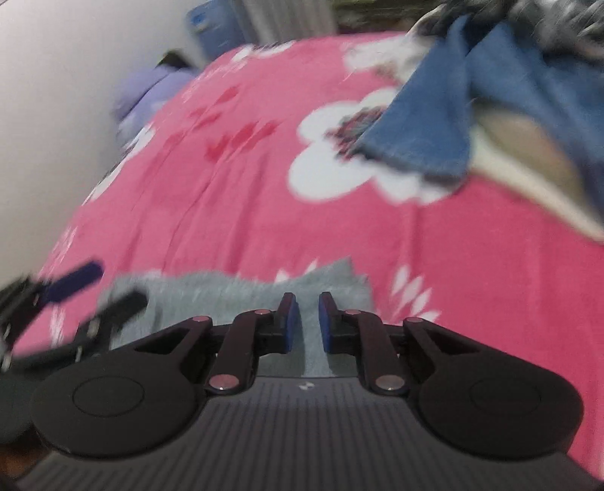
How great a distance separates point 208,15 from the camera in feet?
3.799

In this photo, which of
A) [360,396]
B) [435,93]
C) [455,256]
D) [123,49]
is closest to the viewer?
[360,396]

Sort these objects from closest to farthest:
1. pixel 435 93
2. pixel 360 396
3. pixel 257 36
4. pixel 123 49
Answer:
pixel 360 396, pixel 435 93, pixel 123 49, pixel 257 36

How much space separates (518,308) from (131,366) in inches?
8.38

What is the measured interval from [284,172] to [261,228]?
0.078m

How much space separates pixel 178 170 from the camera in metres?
0.373

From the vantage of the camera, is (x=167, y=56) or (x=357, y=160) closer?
(x=357, y=160)

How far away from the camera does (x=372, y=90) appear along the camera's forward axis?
1.223 ft

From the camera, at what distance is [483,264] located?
176 mm

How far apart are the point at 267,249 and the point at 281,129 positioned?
7.77 inches

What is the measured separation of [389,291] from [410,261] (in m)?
0.028

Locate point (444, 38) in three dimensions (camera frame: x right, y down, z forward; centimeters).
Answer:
(17.5, -25.5, 26.0)

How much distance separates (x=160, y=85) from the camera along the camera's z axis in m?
0.816

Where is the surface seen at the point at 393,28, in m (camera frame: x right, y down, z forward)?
(0.802, -1.951, 1.993)

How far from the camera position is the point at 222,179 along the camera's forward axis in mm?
323

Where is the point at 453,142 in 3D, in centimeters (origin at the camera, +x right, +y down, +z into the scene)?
(13.4, -8.6, 22.0)

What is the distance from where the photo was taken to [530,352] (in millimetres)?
128

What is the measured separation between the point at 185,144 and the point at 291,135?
0.668 feet

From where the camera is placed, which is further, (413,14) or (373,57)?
(413,14)

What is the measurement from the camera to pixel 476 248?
186mm

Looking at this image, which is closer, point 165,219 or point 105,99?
point 165,219

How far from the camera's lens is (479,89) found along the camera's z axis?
20.7cm

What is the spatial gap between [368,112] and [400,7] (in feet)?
8.615
